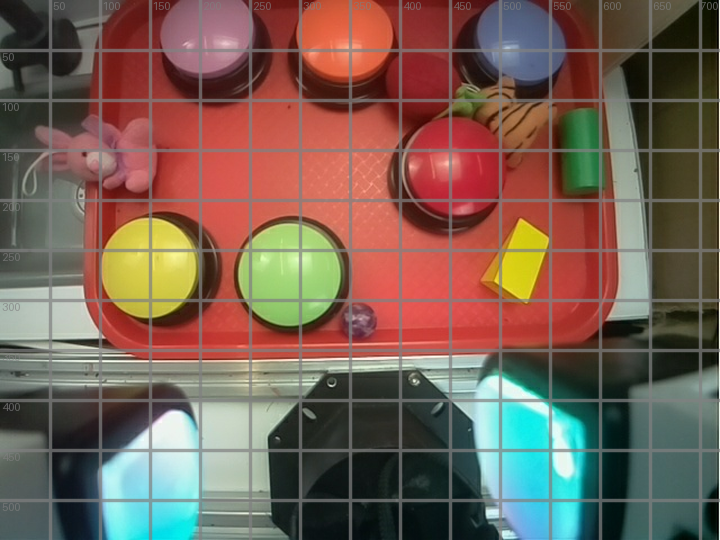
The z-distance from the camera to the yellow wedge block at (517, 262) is 27.4 centimeters.
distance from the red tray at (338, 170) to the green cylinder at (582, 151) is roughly 18.7 centimeters
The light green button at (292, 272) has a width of 8.2 centimeters.
